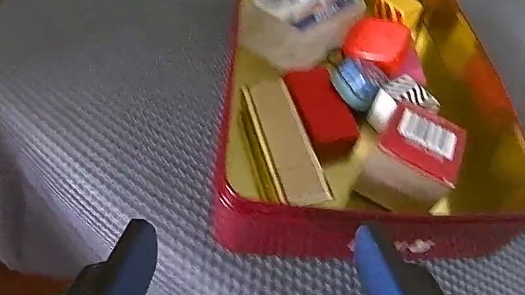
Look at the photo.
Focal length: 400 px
To retreat from the barcode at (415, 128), should a gripper at the image's centre head right or left in the picture?
Answer:
Left
Would the barcode be on the right or left hand side of a person facing the camera head-on?
Answer:
Left
